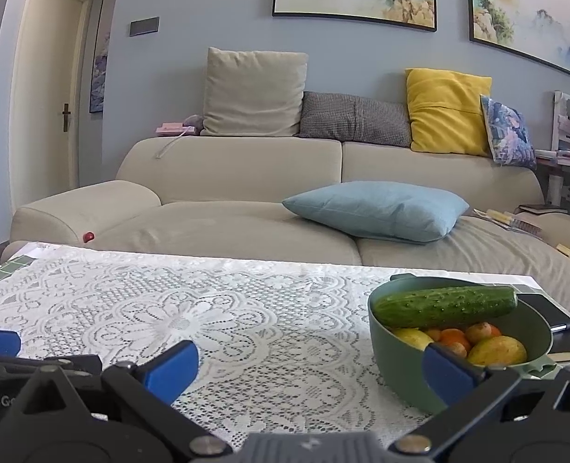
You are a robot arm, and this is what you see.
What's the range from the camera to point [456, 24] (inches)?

54.4 in

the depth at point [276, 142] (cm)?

144.5 cm

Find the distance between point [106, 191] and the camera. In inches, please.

46.2 in

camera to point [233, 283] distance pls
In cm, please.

57.8 cm

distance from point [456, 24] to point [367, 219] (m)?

1.321 m

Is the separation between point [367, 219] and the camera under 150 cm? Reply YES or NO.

YES

